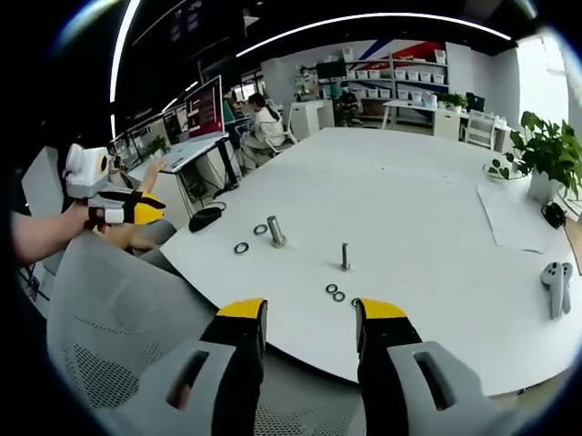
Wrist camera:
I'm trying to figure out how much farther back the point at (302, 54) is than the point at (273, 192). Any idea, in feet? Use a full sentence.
The distance from the camera to the point at (302, 54) exceeds that to the point at (273, 192) by 12.2 ft.
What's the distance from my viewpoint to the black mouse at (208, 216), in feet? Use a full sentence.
The range from the camera to the black mouse at (208, 216) is 1.7 ft.
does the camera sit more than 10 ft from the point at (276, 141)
No
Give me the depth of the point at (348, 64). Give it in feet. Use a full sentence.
The distance between the lens and the point at (348, 64) is 14.1 ft.
